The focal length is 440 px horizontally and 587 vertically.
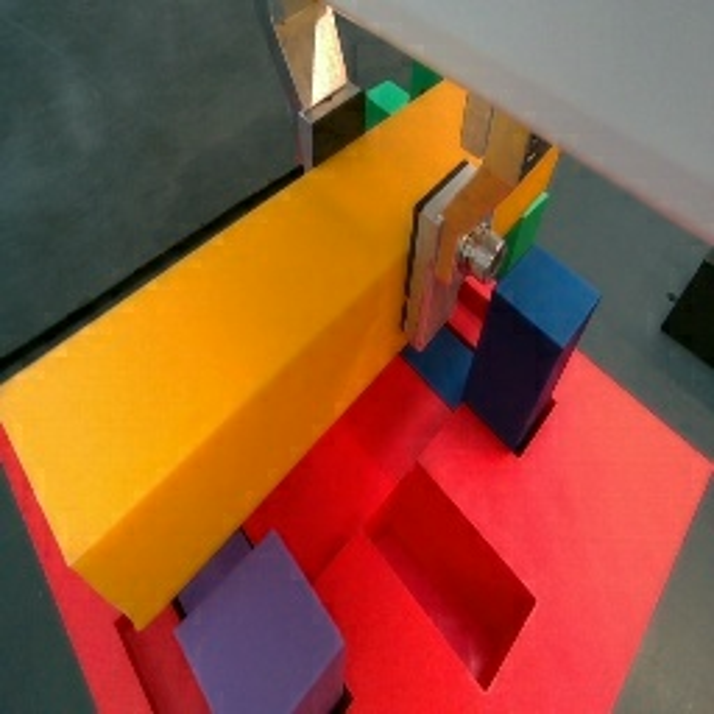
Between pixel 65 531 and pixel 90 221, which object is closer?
pixel 65 531

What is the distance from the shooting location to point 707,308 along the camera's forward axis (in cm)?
27.9

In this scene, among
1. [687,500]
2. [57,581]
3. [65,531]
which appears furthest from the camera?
[687,500]

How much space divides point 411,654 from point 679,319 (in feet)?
0.871

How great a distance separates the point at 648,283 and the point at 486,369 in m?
0.228

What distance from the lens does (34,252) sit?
276 millimetres

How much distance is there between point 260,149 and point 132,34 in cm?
10.4

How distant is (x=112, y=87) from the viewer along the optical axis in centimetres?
29.6

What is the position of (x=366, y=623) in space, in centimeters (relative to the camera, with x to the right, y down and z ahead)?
(0.7, 7.2, 15.9)

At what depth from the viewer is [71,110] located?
11.18 inches

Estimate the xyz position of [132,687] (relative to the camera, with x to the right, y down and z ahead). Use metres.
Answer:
(-0.073, 0.083, 0.147)

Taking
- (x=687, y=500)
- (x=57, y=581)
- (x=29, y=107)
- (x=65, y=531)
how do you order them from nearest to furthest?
(x=65, y=531) → (x=57, y=581) → (x=687, y=500) → (x=29, y=107)

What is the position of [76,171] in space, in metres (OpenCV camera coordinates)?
(-0.180, -0.094, 0.287)

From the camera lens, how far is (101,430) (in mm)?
85

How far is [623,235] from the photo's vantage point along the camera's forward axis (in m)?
0.355

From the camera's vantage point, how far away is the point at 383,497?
19.3cm

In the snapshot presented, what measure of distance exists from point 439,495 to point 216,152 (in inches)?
10.26

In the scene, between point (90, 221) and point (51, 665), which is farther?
point (90, 221)

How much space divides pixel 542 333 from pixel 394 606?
9.2 centimetres

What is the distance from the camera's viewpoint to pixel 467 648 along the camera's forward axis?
0.199 meters

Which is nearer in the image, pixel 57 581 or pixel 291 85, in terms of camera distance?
pixel 291 85

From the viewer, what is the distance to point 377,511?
194mm
